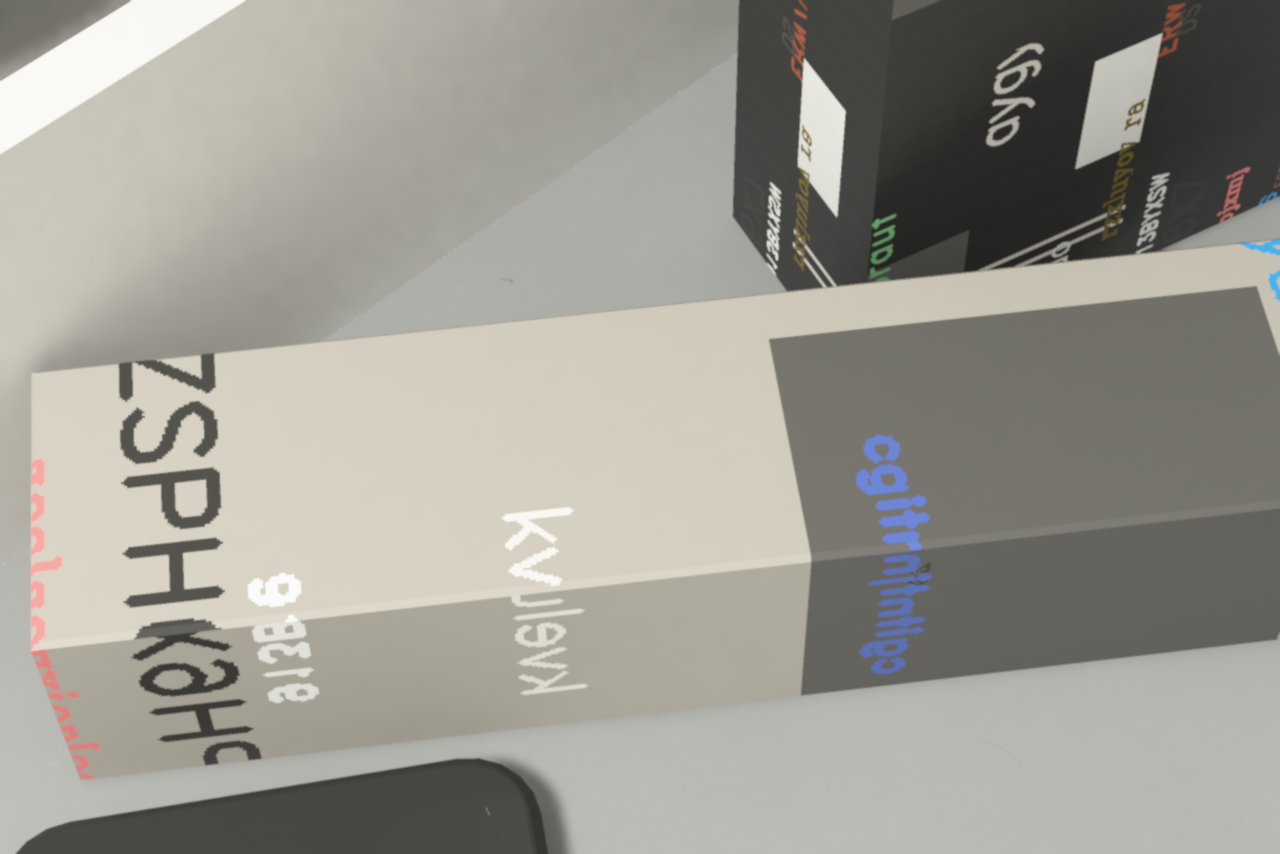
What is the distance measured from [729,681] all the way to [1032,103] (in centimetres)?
8.9

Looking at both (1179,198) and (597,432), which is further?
(1179,198)

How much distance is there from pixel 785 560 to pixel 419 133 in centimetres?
9.2

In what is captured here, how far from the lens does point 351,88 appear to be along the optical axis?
373 mm

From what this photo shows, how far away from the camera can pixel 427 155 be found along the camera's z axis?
0.396m

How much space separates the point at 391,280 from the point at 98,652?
93 mm

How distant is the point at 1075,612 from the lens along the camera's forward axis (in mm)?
361

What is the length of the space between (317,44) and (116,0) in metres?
0.096

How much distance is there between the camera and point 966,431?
0.352m

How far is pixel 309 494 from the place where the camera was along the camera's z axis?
348 millimetres

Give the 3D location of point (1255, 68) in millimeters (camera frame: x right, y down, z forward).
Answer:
(89, -52, 388)

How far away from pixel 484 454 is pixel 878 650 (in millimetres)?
60

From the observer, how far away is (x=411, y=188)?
1.307 ft

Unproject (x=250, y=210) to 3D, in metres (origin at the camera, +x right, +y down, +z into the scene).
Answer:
(-0.054, -0.030, 0.374)

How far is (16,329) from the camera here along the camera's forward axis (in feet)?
1.161

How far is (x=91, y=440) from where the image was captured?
0.353 meters

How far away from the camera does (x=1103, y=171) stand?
389mm

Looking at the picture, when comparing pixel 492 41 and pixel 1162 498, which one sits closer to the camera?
pixel 1162 498

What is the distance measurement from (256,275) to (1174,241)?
141 millimetres

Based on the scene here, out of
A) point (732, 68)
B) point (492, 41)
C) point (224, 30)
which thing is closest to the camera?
point (224, 30)

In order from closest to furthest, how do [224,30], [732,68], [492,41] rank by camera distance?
1. [224,30]
2. [492,41]
3. [732,68]

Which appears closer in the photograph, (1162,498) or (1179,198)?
(1162,498)

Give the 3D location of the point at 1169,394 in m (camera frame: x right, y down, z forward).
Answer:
(0.070, -0.004, 0.355)
